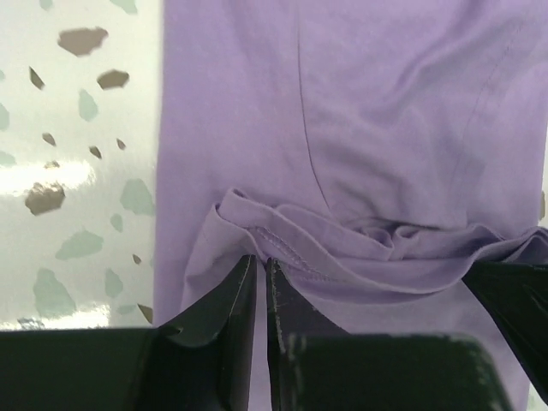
**Check which of pixel x=73, y=369 and pixel x=305, y=132 is farther from the camera.
a. pixel x=305, y=132 b. pixel x=73, y=369**
a. pixel x=305, y=132

**How far is pixel x=502, y=229 located from pixel x=73, y=369?
a. 10.0 inches b. 1.6 inches c. 5.4 inches d. 2.9 inches**
a. 10.0 inches

**Tell me how far into the scene pixel x=99, y=105 sits, measured from the camera.
a. 6.1 inches b. 8.7 inches**
a. 6.1 inches

**What is the true 3D distance from pixel x=99, y=105 to pixel x=305, y=132?
a. 2.6 inches b. 6.0 inches c. 3.9 inches d. 9.2 inches**
c. 3.9 inches

